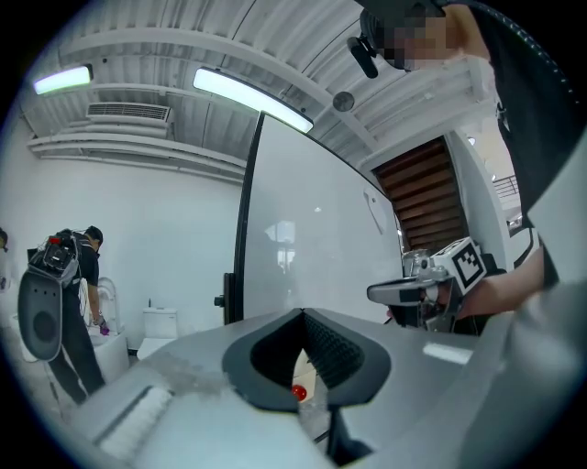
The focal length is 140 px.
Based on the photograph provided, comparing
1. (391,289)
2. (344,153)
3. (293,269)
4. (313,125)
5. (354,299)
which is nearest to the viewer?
(391,289)

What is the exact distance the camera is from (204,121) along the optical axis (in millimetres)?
1239

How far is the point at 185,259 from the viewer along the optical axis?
1.488 metres

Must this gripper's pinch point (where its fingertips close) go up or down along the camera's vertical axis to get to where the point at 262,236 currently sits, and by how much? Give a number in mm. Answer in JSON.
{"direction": "up", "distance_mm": 53}

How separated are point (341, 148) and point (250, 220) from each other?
2122mm

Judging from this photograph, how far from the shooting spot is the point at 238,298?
0.853 feet

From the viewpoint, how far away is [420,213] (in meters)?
2.071

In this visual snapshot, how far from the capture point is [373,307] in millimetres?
574

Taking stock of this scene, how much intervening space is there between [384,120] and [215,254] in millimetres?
2895

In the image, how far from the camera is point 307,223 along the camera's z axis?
0.420 metres

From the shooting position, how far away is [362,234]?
0.613 m

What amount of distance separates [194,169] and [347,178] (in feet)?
6.944

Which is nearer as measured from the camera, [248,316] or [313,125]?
[248,316]

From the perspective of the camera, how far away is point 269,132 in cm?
40.2

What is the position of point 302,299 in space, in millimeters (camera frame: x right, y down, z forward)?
(15, 169, 356)

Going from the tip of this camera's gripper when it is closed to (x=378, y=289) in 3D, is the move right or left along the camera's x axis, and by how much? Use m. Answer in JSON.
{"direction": "right", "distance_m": 0.115}

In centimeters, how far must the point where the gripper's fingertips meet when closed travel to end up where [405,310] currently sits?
21.2

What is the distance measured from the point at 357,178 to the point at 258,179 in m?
0.616

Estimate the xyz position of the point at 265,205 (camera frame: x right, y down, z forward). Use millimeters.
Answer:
(-79, -80, 344)

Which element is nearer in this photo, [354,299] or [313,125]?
[354,299]

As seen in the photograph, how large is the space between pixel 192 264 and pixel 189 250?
183 mm

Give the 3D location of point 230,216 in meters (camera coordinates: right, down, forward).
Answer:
(-0.993, -0.305, 1.962)

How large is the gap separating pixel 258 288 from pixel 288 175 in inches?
13.22

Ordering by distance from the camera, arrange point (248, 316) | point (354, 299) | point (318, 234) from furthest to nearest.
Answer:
point (354, 299), point (318, 234), point (248, 316)

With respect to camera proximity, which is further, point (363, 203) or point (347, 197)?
point (363, 203)

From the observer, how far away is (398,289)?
0.166m

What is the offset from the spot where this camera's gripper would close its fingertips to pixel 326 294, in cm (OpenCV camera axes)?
(8.4, 12.7, 29.9)
